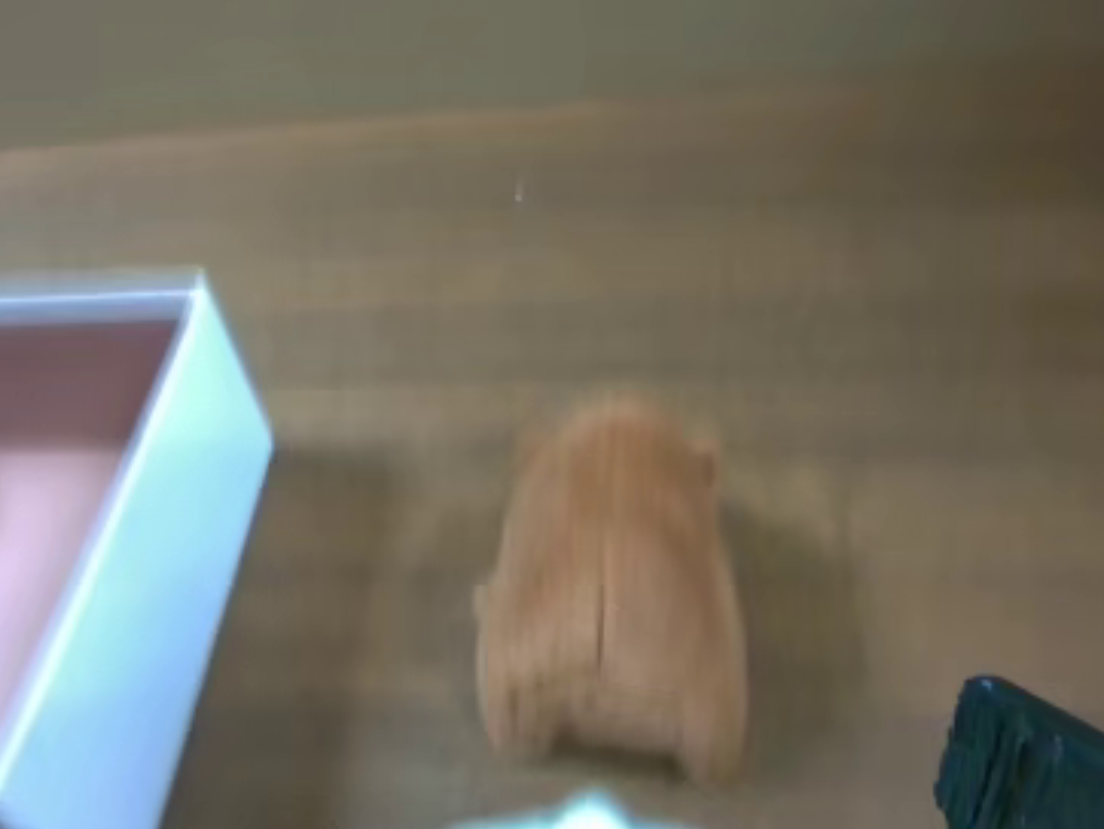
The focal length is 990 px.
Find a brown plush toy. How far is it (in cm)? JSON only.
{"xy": [605, 598], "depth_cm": 26.9}
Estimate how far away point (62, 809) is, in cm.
26.1
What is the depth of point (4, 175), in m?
0.628
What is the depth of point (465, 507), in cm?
39.0
